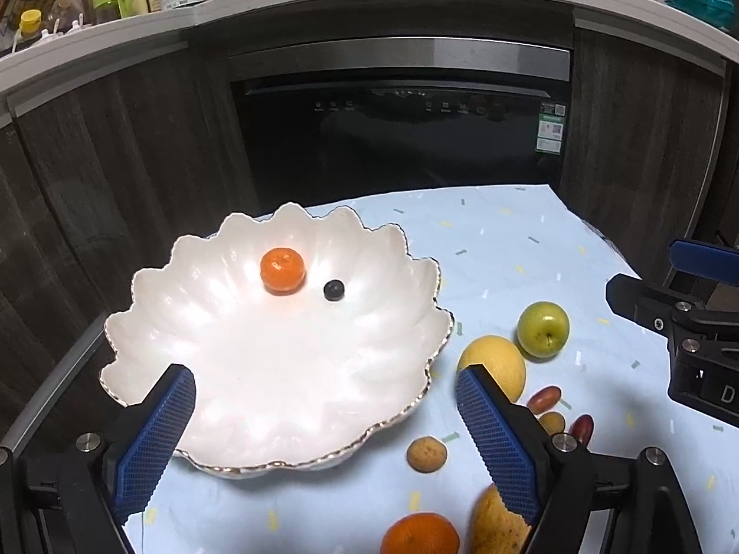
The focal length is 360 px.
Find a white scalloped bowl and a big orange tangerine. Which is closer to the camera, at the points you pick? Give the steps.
White scalloped bowl: at (298, 375), depth ≈ 29.3 cm
Big orange tangerine: at (282, 266), depth ≈ 35.3 cm
Comparison: 29.3 < 35.3
Closer to the camera: white scalloped bowl
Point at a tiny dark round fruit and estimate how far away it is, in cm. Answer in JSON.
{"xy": [334, 287], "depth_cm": 35.1}
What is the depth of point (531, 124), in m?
0.466
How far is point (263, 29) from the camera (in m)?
0.512
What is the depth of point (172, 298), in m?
0.333
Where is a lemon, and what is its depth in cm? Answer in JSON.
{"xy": [495, 351], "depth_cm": 23.3}
